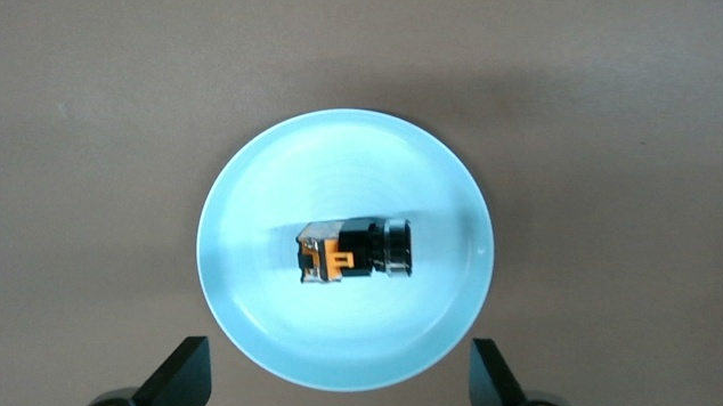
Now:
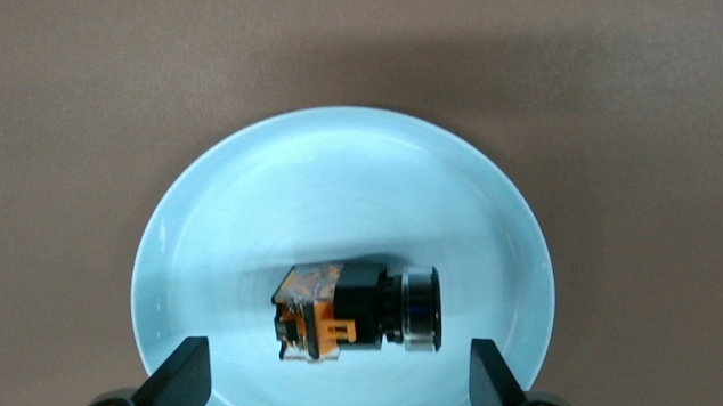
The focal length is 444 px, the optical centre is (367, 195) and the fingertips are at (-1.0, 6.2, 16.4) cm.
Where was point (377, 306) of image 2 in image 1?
[367, 244]
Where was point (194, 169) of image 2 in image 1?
[241, 153]
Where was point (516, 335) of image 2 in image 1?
[468, 277]
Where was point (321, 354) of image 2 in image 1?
[329, 277]
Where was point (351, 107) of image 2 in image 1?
[351, 110]
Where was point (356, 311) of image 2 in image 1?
[353, 247]
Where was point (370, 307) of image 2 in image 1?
[363, 244]
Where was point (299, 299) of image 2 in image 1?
[314, 238]
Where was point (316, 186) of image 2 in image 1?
[326, 165]
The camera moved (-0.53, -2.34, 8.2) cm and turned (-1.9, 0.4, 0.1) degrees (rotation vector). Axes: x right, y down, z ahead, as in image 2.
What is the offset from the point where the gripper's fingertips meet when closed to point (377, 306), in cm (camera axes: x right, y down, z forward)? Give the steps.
In image 1: (367, 244)
Lens distortion: small
Corrected for the turn = (367, 244) rotated by (1.9, -0.4, -0.1) degrees = (364, 229)
Parallax in y = 229 − 306 = -77 px
Pixels from centre = 229 − 195 = 34 px
Depth = (focal length × move down − pixels from centre × move ahead) ÷ parallax = (444 × (-2.34) − 34 × 8.2) ÷ (-77) = (-1038.96 − 278.8) ÷ (-77) = -1317.76 ÷ (-77) = 17.1 cm
Right of the camera = (x − centre x) × depth ÷ focal length = (377 − 367) × 17.1 ÷ 444 = 0.4 cm
Down from the camera = (y − centre y) × depth ÷ focal length = (306 − 195) × 17.1 ÷ 444 = 4.3 cm
From the fingertips = (right, down, depth) − fingertips = (0.4, 4.3, 17.1) − (-1.0, 6.2, 16.4) = (1.4, -1.9, 0.7) cm
Between the fingers? no
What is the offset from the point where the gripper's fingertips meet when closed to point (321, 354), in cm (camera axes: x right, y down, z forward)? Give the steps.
In image 1: (329, 277)
Lens distortion: small
Corrected for the turn = (329, 277) rotated by (1.9, -0.4, -0.1) degrees = (326, 262)
Parallax in y = 262 − 354 = -92 px
Pixels from centre = 262 − 195 = 67 px
Depth = (focal length × move down − pixels from centre × move ahead) ÷ parallax = (444 × (-2.34) − 67 × 8.2) ÷ (-92) = (-1038.96 − 549.4) ÷ (-92) = -1588.36 ÷ (-92) = 17.3 cm
Right of the camera = (x − centre x) × depth ÷ focal length = (321 − 367) × 17.3 ÷ 444 = -1.8 cm
Down from the camera = (y − centre y) × depth ÷ focal length = (354 − 195) × 17.3 ÷ 444 = 6.2 cm
From the fingertips = (right, down, depth) − fingertips = (-1.8, 6.2, 17.3) − (-1.0, 6.2, 16.4) = (-0.8, 0.0, 0.9) cm
Between the fingers? maybe
